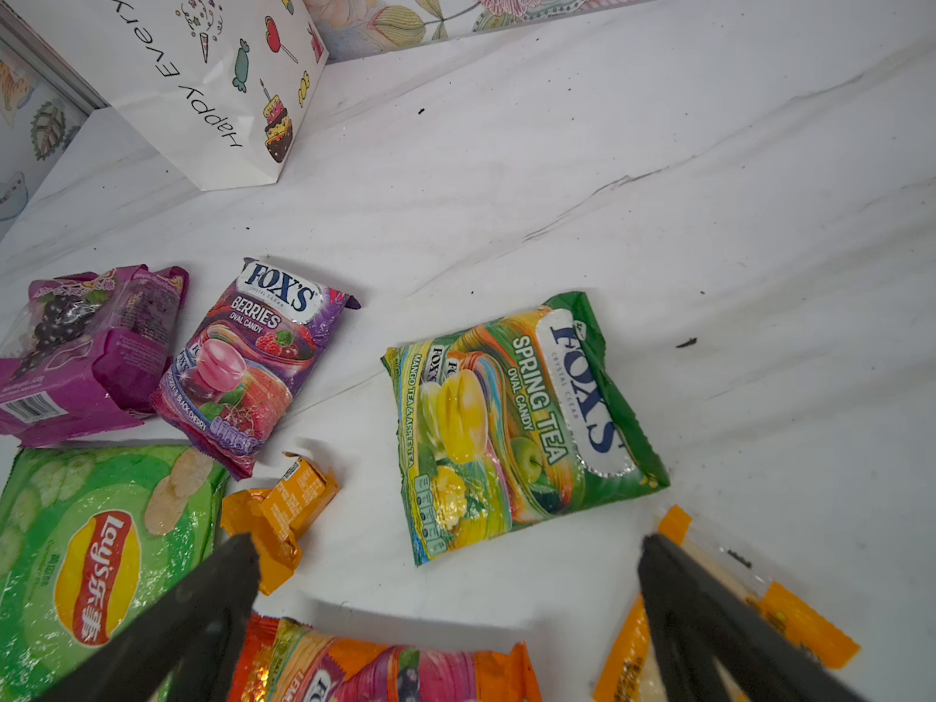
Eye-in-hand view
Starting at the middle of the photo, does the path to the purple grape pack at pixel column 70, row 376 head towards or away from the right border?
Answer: away from
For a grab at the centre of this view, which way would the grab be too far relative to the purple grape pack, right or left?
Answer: right
